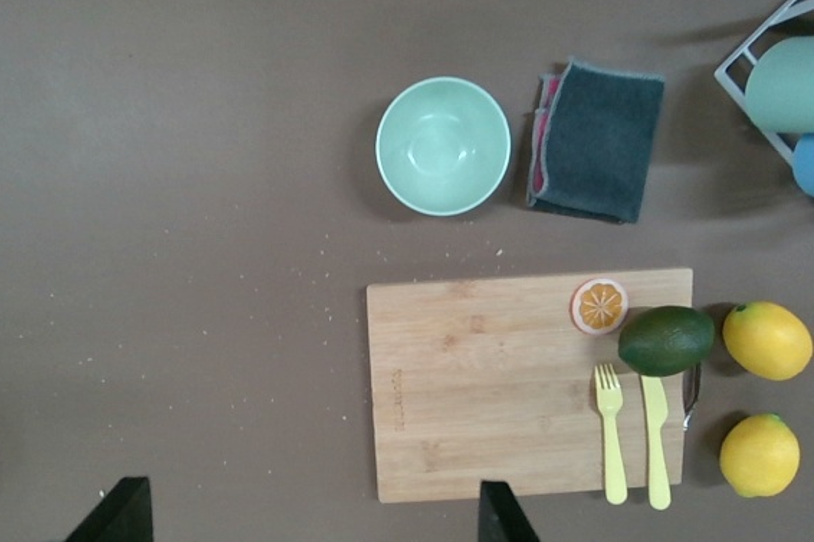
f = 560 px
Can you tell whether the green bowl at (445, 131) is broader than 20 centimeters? no
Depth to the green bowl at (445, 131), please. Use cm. 52.5 centimeters
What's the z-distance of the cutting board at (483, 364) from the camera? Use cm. 57.1 centimeters
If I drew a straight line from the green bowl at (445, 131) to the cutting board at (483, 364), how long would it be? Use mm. 235 millimeters
